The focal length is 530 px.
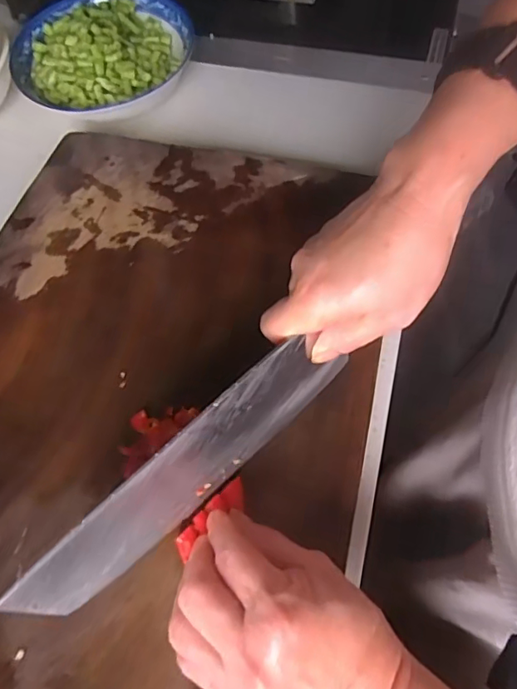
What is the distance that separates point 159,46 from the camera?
51.4 cm

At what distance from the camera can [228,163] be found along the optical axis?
448 millimetres

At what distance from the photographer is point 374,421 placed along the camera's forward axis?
1.284ft

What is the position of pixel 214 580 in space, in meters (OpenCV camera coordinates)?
(-0.021, 0.111, 0.277)

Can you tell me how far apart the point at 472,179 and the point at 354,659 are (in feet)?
0.75

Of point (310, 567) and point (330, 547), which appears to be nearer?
point (310, 567)

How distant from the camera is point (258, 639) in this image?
254 mm

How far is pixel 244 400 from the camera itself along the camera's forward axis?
0.918 ft

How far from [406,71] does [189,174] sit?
10.82 inches

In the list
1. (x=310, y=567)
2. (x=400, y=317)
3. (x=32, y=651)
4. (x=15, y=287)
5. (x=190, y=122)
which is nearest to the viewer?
(x=400, y=317)

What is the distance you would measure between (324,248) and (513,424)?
0.573ft

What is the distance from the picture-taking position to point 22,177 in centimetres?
50.9

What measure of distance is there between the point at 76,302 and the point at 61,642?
20.8cm

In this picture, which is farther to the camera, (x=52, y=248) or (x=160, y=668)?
(x=52, y=248)

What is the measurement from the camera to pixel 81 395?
36.3cm

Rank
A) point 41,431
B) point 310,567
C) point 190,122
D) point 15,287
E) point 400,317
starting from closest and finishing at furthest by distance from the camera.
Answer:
point 400,317 → point 310,567 → point 41,431 → point 15,287 → point 190,122

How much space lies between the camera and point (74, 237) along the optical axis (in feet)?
1.40

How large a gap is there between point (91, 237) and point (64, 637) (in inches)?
10.49

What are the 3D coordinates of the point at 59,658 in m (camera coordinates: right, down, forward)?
(-0.107, 0.166, 0.321)

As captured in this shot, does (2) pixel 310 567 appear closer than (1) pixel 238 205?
Yes

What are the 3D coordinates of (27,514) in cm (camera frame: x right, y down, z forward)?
(-14.1, 10.1, 35.2)

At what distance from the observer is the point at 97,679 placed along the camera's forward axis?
31.6cm

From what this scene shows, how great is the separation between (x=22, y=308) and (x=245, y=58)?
0.36m
